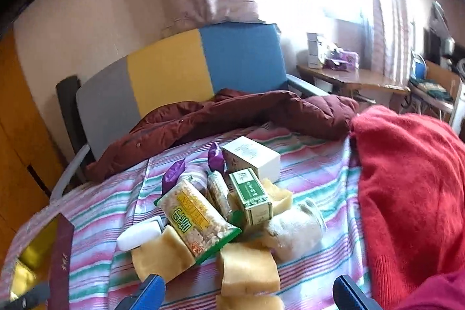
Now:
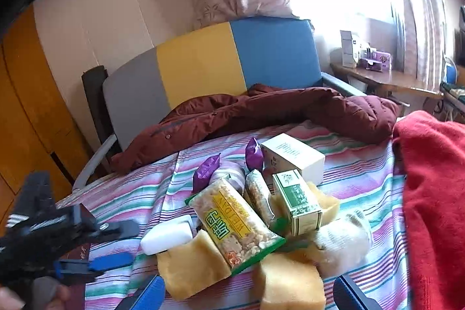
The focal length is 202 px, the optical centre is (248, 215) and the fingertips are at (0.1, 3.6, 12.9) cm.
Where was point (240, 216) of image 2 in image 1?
[200, 211]
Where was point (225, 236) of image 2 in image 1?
[189, 229]
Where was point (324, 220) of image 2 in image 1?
[277, 211]
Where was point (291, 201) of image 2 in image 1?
[244, 195]
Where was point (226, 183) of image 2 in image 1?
[188, 183]
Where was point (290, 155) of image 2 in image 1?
[248, 156]
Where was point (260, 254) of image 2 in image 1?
[220, 243]
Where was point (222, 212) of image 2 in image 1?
[185, 209]
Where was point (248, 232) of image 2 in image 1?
[207, 225]
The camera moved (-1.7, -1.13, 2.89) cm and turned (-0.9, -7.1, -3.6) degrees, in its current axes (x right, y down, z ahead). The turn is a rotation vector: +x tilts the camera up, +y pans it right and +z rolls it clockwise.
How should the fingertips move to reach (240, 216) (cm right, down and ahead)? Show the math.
Same point in image 1: (200, 211)
Lens distortion: small
Without the rotation = (200, 211) rotated by (0.9, 7.1, 3.6) degrees = (226, 206)
Disparity in x = 226 - 240 = -14 px
Pixels from centre = 226 - 248 = -22 px
Depth = (focal length · move right - pixels from centre · move ahead) / disparity = (202 · (-1.7) - (-22) · 2.89) / (-14) = (-343.4 - (-63.58)) / (-14) = -279.82 / (-14) = 20.0 cm
Right of the camera = (x - centre x) · depth / focal length = (240 - 248) · 20.0 / 202 = -0.8 cm
Down from the camera = (y - centre y) · depth / focal length = (216 - 215) · 20.0 / 202 = 0.1 cm
Offset = (right, down, depth) - fingertips = (-0.8, 0.1, 20.0) - (0.1, 3.6, 12.9) = (-0.9, -3.5, 7.1) cm
Between the fingers? no
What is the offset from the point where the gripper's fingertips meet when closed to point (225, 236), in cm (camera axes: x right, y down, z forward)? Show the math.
Same point in image 1: (189, 229)
Lens distortion: small
Without the rotation = (189, 229) rotated by (0.9, 7.1, 3.6) degrees = (215, 223)
Disparity in y = 223 - 236 = -13 px
Pixels from centre = 223 - 215 = 8 px
Depth = (focal length · move down - pixels from centre · move ahead) / disparity = (202 · (-1.13) - 8 · 2.89) / (-13) = (-228.26 - 23.12) / (-13) = -251.38 / (-13) = 19.3 cm
Right of the camera = (x - centre x) · depth / focal length = (225 - 248) · 19.3 / 202 = -2.2 cm
Down from the camera = (y - centre y) · depth / focal length = (236 - 215) · 19.3 / 202 = 2.0 cm
Offset = (right, down, depth) - fingertips = (-2.2, 2.0, 19.3) - (0.1, 3.6, 12.9) = (-2.3, -1.6, 6.4) cm
Between the fingers? no
